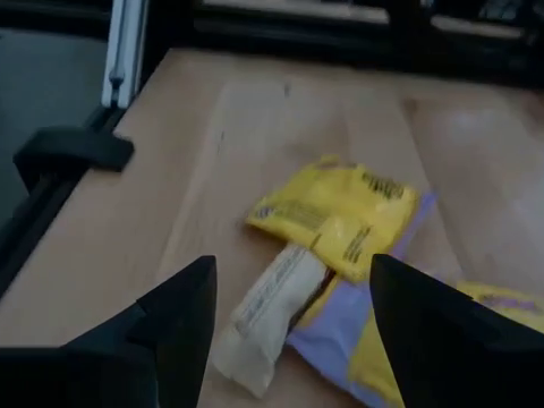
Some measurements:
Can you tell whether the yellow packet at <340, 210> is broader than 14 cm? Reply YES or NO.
NO
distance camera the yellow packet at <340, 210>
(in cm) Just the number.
18.3
